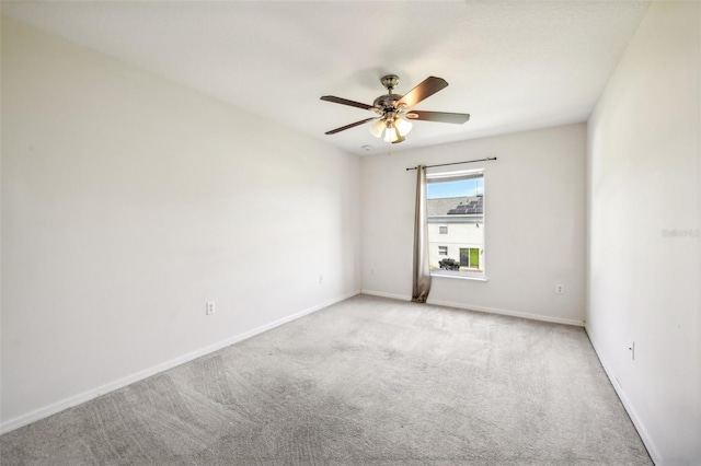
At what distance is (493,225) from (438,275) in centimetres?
108

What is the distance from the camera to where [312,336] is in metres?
3.29

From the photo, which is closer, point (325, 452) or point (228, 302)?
point (325, 452)

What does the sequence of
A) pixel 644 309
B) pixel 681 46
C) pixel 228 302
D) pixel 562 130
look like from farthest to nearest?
pixel 562 130, pixel 228 302, pixel 644 309, pixel 681 46

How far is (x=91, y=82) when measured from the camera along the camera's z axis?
2139 mm

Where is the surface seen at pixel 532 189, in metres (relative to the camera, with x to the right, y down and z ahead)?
(2.40, -0.57, 3.88)

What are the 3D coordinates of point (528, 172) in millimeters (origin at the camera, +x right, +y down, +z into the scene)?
(2350, -803, 3893)

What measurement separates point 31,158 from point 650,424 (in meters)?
3.99

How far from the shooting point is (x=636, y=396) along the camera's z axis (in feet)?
5.94

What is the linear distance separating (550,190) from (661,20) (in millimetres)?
2481

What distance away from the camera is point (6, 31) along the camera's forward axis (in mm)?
1777

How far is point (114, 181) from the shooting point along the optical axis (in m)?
2.25

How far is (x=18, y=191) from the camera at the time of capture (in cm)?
183

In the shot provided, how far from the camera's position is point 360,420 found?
1.88 meters

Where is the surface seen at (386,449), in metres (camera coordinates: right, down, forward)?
(0.20, 1.20, 1.64)

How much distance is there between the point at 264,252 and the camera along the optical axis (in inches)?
137

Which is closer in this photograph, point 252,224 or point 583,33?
point 583,33

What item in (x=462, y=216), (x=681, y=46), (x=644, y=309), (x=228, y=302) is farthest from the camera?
(x=462, y=216)

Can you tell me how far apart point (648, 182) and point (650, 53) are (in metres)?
0.74

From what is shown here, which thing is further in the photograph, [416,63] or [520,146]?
[520,146]

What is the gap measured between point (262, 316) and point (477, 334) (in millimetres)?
2475

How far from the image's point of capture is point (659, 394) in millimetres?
1521

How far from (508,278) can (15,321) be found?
4.79 metres
